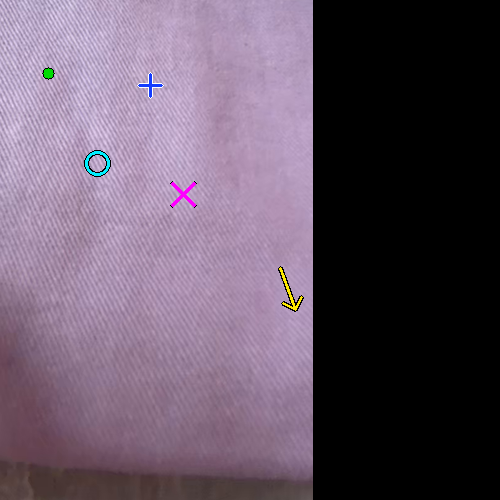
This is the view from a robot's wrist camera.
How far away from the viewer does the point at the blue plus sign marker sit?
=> About 12.9 cm from the camera.
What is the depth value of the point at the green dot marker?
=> 12.8 cm.
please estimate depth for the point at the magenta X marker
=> I'd estimate 11.8 cm.
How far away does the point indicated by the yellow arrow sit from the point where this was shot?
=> I'd say 11.6 cm.
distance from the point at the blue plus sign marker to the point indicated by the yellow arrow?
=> It's about 7.8 cm.
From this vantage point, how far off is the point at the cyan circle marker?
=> 11.8 cm, roughly.
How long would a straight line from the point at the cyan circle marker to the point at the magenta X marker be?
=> About 2.5 cm.
